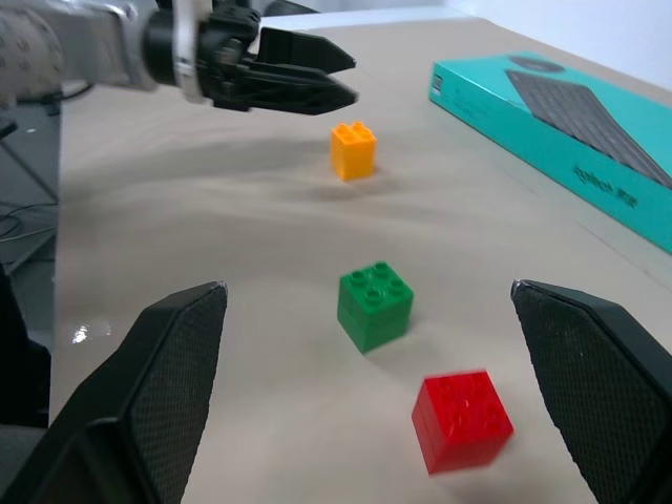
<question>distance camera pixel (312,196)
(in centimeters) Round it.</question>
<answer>34</answer>
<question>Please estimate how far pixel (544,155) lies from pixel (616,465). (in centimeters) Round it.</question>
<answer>38</answer>
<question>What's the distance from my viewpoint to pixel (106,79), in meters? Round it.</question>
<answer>0.28</answer>
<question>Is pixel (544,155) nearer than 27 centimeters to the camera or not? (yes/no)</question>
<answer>No.</answer>
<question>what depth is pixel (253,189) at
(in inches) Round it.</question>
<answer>14</answer>
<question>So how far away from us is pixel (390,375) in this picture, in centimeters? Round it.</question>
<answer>22</answer>
